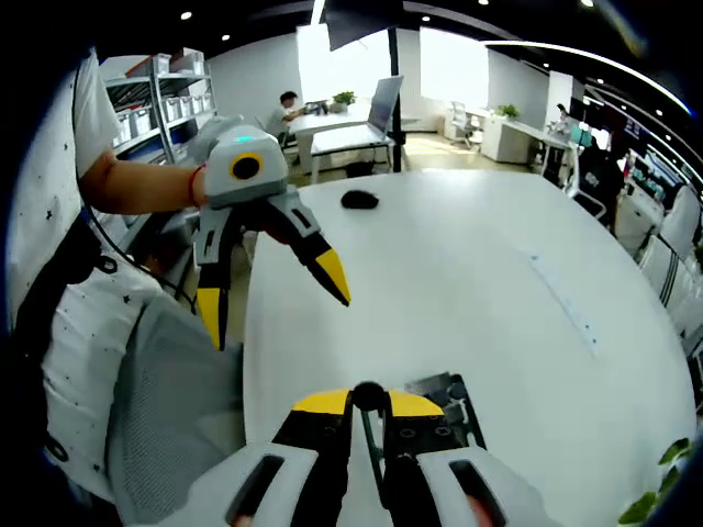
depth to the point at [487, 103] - 342.6 cm.
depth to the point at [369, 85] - 300.4 cm.
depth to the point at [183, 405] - 20.4 cm.
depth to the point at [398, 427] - 7.3 cm.
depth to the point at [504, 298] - 36.4 cm.
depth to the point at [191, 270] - 150.8 cm.
